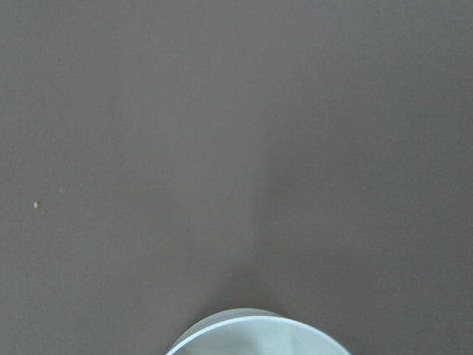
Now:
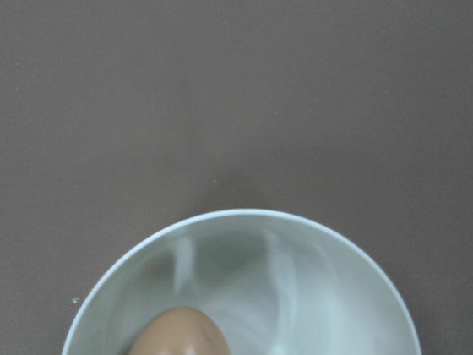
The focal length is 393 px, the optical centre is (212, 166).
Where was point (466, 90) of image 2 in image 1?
[409, 216]
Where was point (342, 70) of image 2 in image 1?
[316, 201]
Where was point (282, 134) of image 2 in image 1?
[271, 250]
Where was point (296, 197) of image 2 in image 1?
[282, 297]
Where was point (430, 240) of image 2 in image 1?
[381, 330]
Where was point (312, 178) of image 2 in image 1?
[293, 283]
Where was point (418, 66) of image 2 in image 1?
[373, 198]
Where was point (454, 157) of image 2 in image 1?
[400, 267]
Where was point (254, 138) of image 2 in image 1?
[250, 252]
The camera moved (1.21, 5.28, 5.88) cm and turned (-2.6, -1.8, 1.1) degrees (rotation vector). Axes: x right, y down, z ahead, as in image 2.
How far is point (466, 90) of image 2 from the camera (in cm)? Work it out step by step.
Same point in image 1: (409, 216)
Lens distortion: small
With the camera's turn undone = (409, 216) rotated by (2.6, 1.8, -1.1) degrees = (425, 195)
Parallax in y = 195 - 90 = 105 px
Pixels from centre = 195 - 166 = 29 px
Depth = (focal length × move down - pixels from centre × move ahead) / parallax = (393 × 5.28 - 29 × 5.88) / 105 = (2075.04 - 170.52) / 105 = 1904.52 / 105 = 18.1 cm
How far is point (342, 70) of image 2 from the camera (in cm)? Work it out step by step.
Same point in image 1: (316, 201)
Lens distortion: small
With the camera's turn undone = (316, 201) rotated by (2.6, 1.8, -1.1) degrees = (329, 181)
Parallax in y = 181 - 70 = 111 px
Pixels from centre = 181 - 166 = 15 px
Depth = (focal length × move down - pixels from centre × move ahead) / parallax = (393 × 5.28 - 15 × 5.88) / 111 = (2075.04 - 88.2) / 111 = 1986.84 / 111 = 17.9 cm
